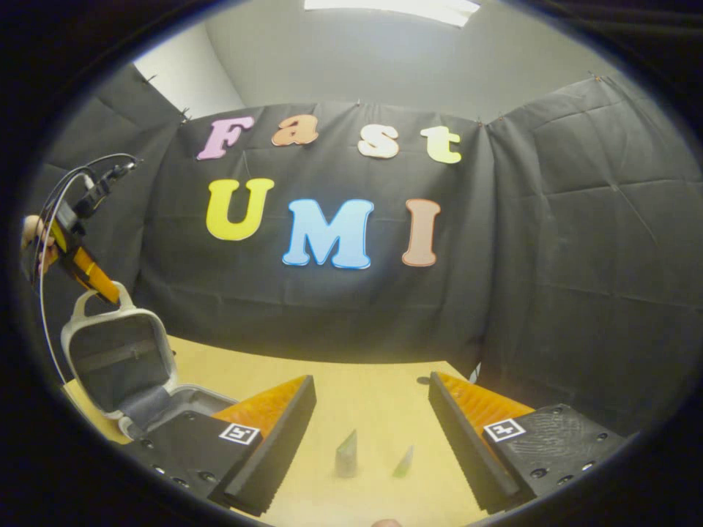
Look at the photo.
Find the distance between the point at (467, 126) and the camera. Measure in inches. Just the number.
29.3
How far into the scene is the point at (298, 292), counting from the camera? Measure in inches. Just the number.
29.9
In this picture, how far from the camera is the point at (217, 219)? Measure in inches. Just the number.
29.2
